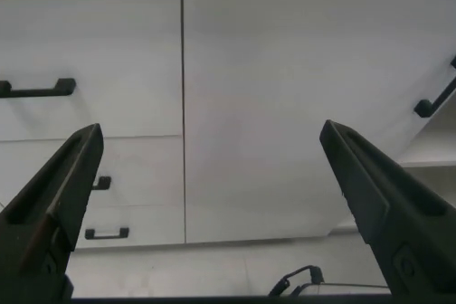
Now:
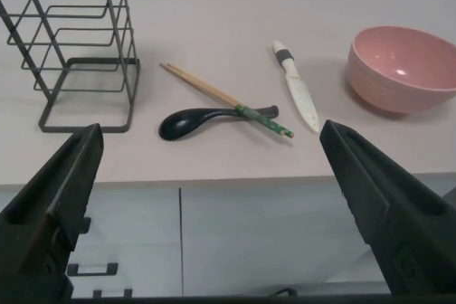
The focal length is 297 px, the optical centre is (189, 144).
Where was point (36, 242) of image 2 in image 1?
on the gripper
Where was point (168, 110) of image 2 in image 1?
out of view
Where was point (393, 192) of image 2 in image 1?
on the gripper
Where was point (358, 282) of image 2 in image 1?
hidden
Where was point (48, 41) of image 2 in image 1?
out of view
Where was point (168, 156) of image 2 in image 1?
out of view
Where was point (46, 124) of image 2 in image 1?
out of view
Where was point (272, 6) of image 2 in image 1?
out of view
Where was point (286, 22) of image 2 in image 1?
out of view
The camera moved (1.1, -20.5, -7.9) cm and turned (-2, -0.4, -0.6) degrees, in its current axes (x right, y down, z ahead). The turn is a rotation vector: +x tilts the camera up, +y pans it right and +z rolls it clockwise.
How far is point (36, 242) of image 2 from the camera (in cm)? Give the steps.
Same point in image 1: it moves with the camera, so can't triangulate
Depth by eye ≈ 7.4 cm
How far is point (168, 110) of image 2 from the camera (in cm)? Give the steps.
Same point in image 1: out of view, so can't triangulate
Depth by eye ≈ 40.5 cm
